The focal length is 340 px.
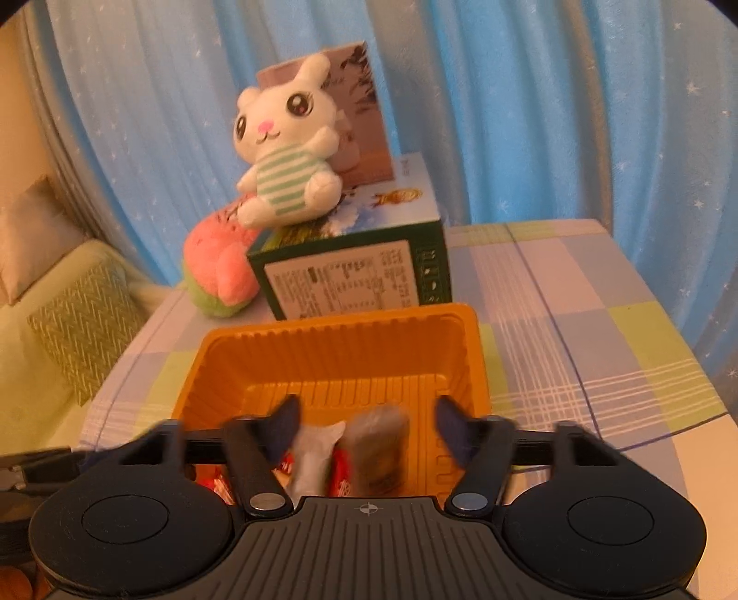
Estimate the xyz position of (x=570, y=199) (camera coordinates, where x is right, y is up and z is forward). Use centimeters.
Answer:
(36.6, 21.6, 52.0)

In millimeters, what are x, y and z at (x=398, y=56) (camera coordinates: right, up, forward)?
(46, 391, 405)

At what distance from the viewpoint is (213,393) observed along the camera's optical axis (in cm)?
32.4

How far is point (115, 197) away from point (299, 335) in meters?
1.219

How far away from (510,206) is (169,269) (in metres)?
1.207

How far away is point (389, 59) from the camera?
0.417 meters

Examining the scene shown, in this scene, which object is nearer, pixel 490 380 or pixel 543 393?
pixel 543 393

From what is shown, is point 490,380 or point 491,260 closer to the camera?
point 490,380

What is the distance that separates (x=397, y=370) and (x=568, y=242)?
1.125ft

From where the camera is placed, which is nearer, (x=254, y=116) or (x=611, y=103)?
(x=254, y=116)

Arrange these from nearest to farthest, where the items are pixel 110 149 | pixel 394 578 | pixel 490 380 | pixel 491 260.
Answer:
pixel 394 578
pixel 490 380
pixel 491 260
pixel 110 149

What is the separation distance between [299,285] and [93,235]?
1.348 metres

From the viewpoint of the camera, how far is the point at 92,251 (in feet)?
3.365

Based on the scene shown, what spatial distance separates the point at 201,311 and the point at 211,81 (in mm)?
500

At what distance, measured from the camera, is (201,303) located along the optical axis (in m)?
0.465

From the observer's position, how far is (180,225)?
3.308 ft

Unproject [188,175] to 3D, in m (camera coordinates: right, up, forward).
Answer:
(-0.500, 0.401, 0.816)

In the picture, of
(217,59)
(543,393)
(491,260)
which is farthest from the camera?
(217,59)

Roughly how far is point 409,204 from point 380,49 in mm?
306

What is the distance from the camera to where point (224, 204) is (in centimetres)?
80.5

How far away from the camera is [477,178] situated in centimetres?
58.6

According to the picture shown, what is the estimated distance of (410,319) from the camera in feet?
0.971

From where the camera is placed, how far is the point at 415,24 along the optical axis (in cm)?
36.0
